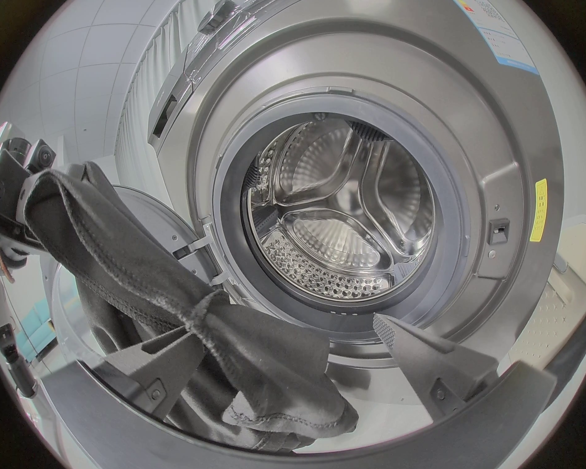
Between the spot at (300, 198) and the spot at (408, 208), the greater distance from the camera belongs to the spot at (300, 198).
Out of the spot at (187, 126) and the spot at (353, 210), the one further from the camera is the spot at (353, 210).
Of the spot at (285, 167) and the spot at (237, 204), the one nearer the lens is the spot at (237, 204).
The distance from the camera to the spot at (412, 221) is 36.1 cm.
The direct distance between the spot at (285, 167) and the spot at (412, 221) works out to 41.2 cm.
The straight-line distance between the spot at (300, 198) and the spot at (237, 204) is 26.4 cm.
